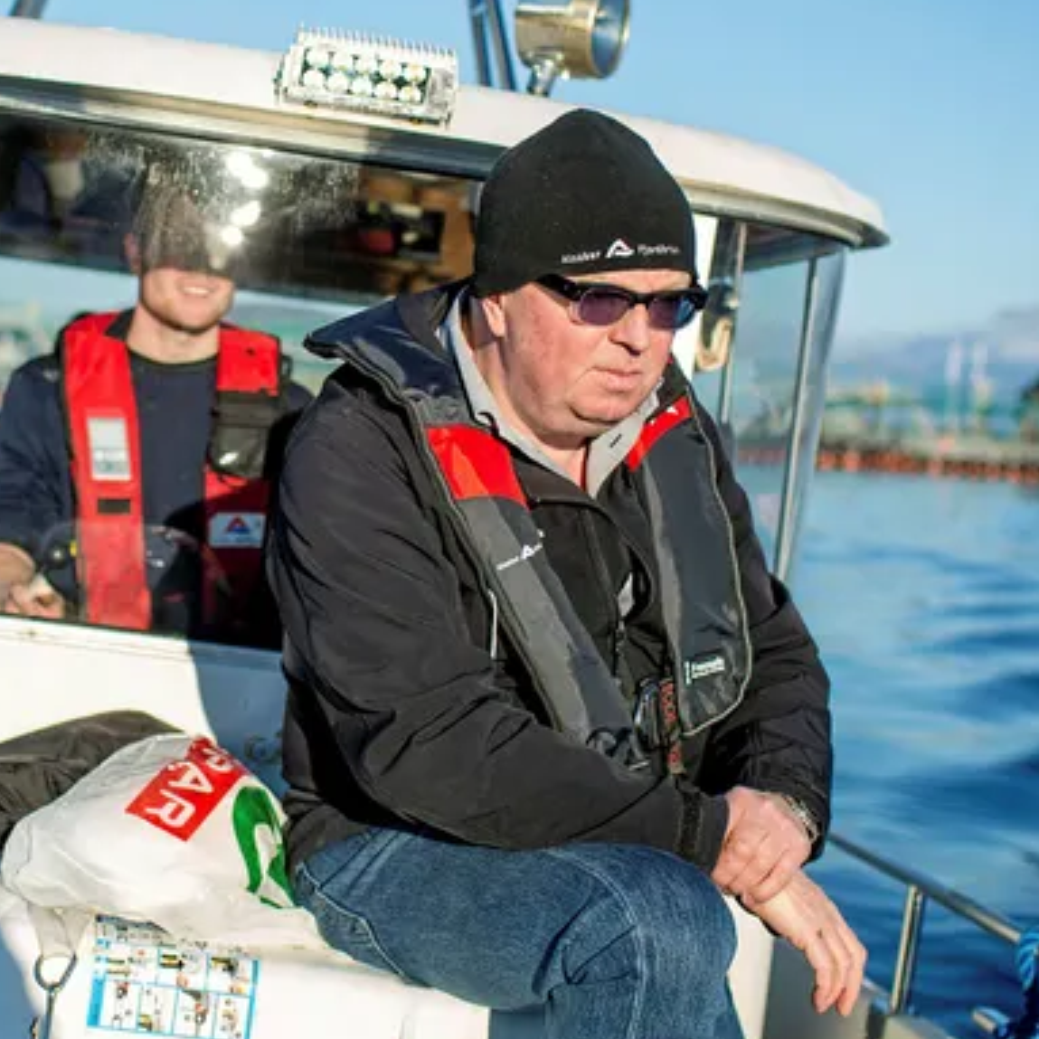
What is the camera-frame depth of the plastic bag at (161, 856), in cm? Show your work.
Edge pixels: (0, 865), (325, 943)
True size across the line of sight ≈ 40.8 cm
Apparent size = √((325 − 0)² + (943 − 865)²) = 334 px
Focal length ≈ 1960 px
Distance from the camera = focal length × true size ÷ apparent size = 1960 × 40.8 ÷ 334 = 239.4 cm
